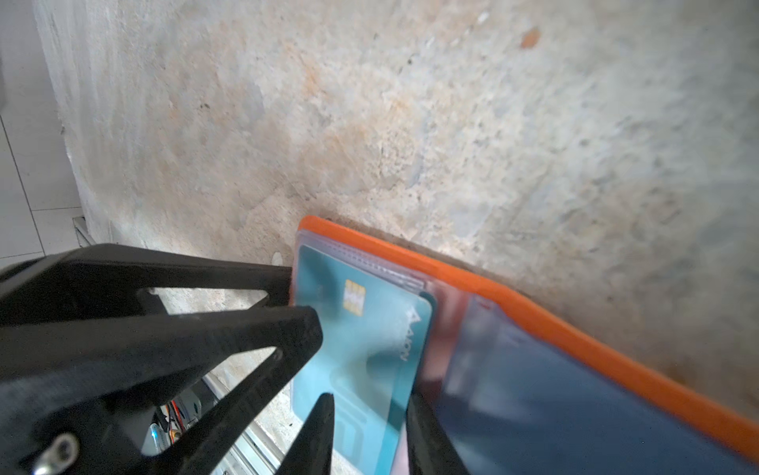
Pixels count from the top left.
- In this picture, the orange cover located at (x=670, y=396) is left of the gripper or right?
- right
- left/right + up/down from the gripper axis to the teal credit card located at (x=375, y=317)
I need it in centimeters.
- right 0.4 centimeters; up 3.1 centimeters
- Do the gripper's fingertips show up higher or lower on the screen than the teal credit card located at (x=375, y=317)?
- lower
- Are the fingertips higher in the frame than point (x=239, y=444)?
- yes
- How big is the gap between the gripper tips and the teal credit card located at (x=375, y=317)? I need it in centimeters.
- 3.2 centimeters
